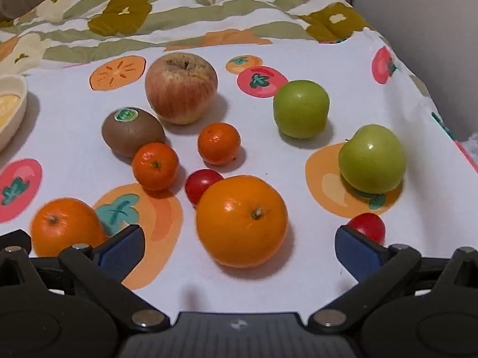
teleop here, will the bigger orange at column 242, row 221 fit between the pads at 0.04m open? No
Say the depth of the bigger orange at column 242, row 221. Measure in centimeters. 18.0
